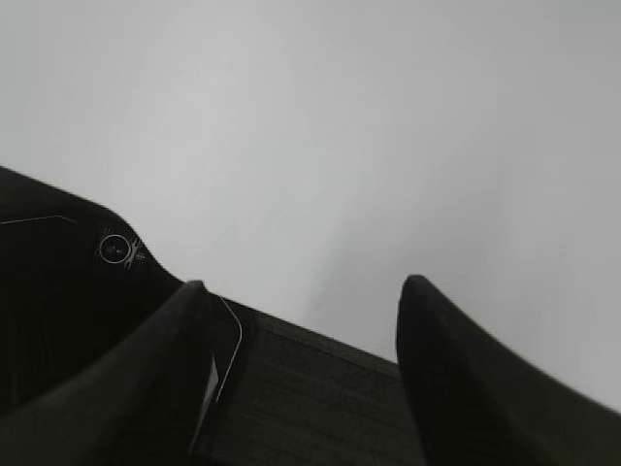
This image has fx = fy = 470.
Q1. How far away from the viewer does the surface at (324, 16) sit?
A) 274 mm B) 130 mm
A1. A)

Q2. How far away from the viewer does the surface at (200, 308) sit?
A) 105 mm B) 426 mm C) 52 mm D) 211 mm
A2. A)

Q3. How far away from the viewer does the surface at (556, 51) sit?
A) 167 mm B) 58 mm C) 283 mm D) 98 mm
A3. C)

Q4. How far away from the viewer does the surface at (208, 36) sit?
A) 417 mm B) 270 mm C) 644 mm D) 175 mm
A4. B)

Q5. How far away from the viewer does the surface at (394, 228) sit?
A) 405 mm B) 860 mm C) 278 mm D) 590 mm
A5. C)

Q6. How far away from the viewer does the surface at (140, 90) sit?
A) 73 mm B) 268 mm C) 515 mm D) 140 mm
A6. B)

